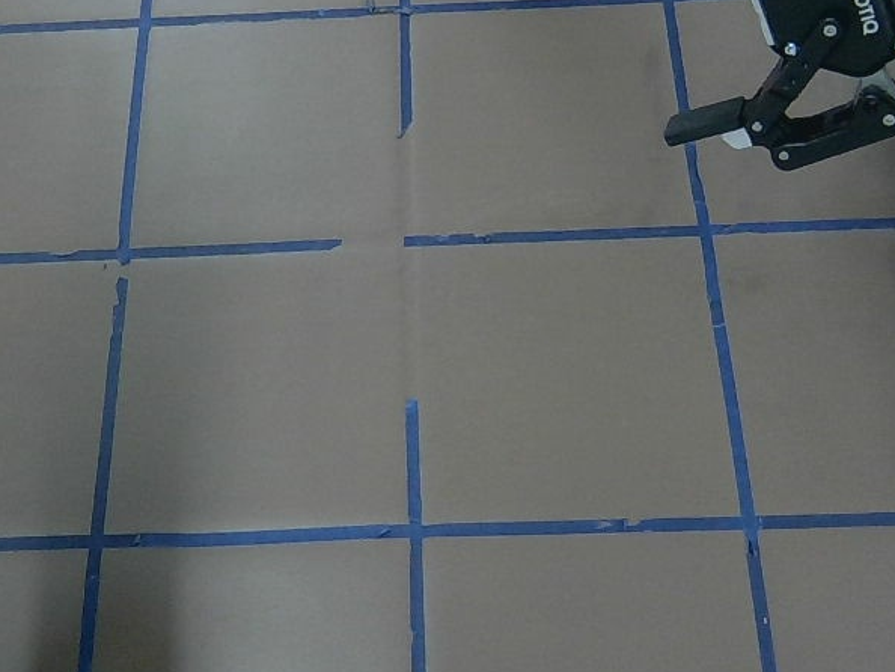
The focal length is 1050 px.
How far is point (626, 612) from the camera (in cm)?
75.2
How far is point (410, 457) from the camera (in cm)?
80.5
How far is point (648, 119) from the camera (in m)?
0.92
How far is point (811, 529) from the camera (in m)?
0.77
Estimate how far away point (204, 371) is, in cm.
84.3
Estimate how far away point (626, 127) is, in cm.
91.6
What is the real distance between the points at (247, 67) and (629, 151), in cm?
35.1
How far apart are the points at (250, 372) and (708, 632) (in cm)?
39.0
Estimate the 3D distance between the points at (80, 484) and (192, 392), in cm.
10.9
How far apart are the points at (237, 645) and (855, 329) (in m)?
0.53
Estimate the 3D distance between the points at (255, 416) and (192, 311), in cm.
10.6
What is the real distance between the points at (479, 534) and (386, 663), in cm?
11.3
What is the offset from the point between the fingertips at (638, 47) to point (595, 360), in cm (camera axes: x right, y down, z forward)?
4.5, 18.3, 32.6
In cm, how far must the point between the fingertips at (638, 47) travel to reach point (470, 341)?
37.8
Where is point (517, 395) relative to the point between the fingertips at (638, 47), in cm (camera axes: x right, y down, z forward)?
-1.8, 20.9, 32.1
